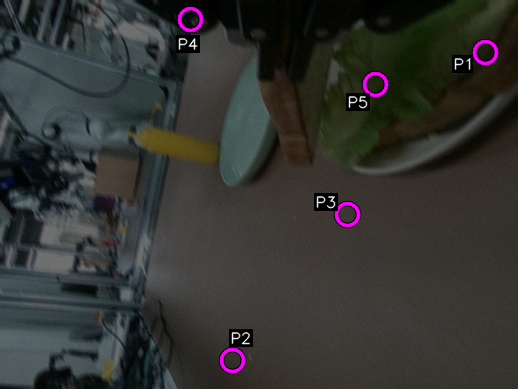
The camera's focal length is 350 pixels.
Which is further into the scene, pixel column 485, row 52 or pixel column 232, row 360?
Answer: It would be pixel column 232, row 360.
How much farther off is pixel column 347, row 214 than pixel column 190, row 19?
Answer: That's about 0.198 meters.
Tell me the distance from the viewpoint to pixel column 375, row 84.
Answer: About 0.219 meters.
